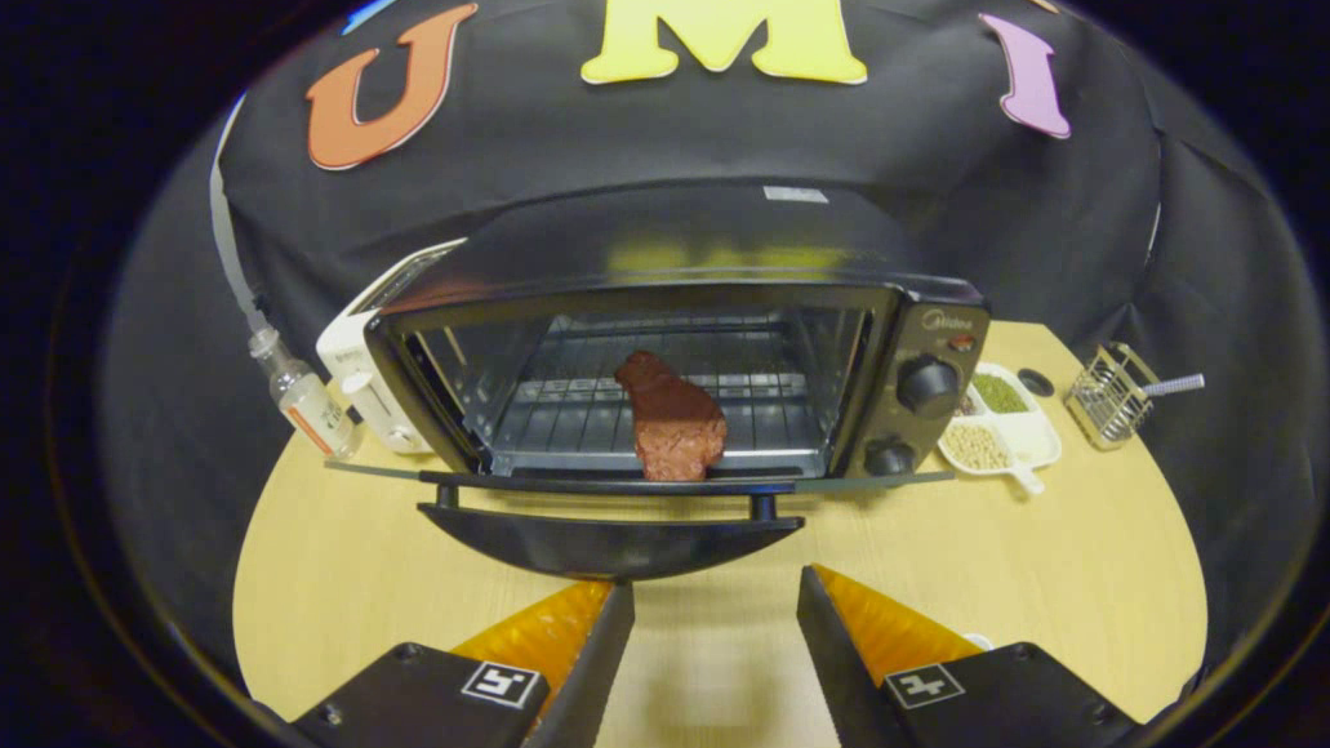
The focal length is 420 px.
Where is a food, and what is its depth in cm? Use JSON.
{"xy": [679, 414], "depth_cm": 27.1}
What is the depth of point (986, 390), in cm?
36.9
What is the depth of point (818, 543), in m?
0.277
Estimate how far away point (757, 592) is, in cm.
24.7
